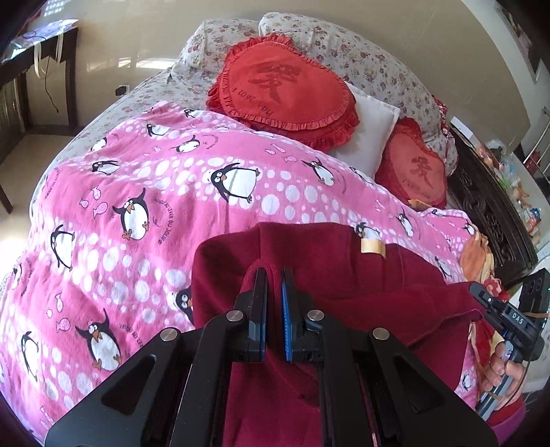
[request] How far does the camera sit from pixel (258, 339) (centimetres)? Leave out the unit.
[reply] 7.0
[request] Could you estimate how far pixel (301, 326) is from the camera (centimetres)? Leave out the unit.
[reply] 7.6
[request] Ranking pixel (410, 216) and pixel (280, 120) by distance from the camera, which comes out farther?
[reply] pixel (280, 120)
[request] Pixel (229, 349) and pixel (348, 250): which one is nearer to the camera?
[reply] pixel (229, 349)
